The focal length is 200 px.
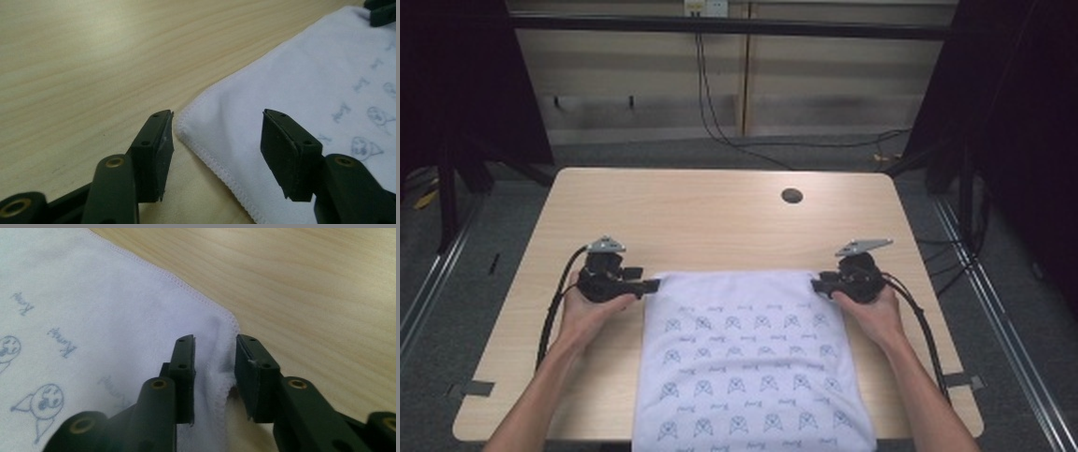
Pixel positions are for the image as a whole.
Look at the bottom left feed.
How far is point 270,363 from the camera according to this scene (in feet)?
0.24

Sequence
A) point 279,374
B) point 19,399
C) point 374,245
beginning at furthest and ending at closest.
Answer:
point 374,245 > point 19,399 > point 279,374

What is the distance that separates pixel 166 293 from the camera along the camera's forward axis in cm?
13.5

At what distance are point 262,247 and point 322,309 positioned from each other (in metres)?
0.07

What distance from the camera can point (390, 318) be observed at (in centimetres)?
12.2

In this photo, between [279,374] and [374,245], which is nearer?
[279,374]

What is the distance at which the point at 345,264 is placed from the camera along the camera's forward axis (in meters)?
0.14

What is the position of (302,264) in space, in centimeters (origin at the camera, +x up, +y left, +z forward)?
(5.6, -7.6, 14.8)

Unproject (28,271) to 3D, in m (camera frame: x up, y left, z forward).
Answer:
(0.057, 0.142, 0.169)

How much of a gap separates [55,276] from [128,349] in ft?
0.35

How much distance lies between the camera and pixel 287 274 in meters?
0.14

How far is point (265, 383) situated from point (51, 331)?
5.35 inches

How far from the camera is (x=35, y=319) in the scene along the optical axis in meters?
0.14

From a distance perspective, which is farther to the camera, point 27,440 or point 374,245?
point 374,245

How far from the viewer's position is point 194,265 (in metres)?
0.16

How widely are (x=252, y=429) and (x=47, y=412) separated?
0.346ft

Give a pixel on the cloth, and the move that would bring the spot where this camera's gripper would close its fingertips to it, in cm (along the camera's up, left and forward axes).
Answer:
(92, 298), offset (3.7, 8.6, 3.7)

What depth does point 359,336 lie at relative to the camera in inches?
4.66
